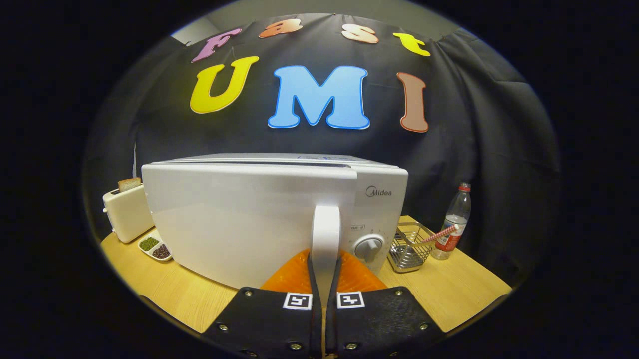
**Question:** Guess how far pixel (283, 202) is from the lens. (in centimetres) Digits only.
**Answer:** 13.2

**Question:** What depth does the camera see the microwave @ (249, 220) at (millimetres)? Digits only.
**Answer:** 137

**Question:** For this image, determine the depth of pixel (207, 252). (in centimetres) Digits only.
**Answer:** 15.4

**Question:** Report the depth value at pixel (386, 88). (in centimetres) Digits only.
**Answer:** 46.1

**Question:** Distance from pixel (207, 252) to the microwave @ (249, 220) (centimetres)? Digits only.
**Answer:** 10.3

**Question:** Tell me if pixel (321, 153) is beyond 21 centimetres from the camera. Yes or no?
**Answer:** Yes.

